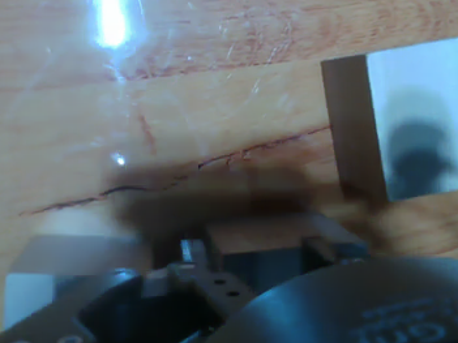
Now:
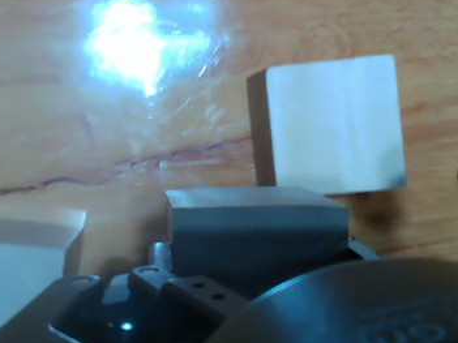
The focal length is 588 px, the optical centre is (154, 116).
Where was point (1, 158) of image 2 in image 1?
[53, 170]
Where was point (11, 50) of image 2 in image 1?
[53, 47]
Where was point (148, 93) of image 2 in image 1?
[210, 86]
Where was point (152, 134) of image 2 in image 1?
[218, 132]
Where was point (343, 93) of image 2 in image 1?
[453, 77]
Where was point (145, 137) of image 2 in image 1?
[211, 135]
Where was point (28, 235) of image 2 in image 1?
[98, 259]
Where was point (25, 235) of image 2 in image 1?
[95, 259]
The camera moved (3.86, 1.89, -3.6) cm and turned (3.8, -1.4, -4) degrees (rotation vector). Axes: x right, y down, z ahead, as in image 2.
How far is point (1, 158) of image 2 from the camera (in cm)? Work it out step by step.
Same point in image 1: (53, 170)
Lens distortion: small
Without the rotation = (53, 170) rotated by (-3.8, 1.4, 4) degrees = (62, 203)
Shift in x = 62 - 1 = 61 px
Pixels from centre = 62 - 154 = -92 px
Depth = (focal length * move right - pixels from centre * move ahead) / shift = (588 * 3.86 - (-92) * (-3.6)) / 61 = (2269.68 - 331.2) / 61 = 1938.48 / 61 = 31.8 cm
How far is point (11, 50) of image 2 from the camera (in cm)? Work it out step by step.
Same point in image 1: (53, 47)
Lens distortion: small
Without the rotation = (53, 47) rotated by (-3.8, 1.4, 4) degrees = (72, 80)
Shift in x = 72 - 11 = 61 px
Pixels from centre = 72 - 154 = -82 px
Depth = (focal length * move right - pixels from centre * move ahead) / shift = (588 * 3.86 - (-82) * (-3.6)) / 61 = (2269.68 - 295.2) / 61 = 1974.48 / 61 = 32.4 cm
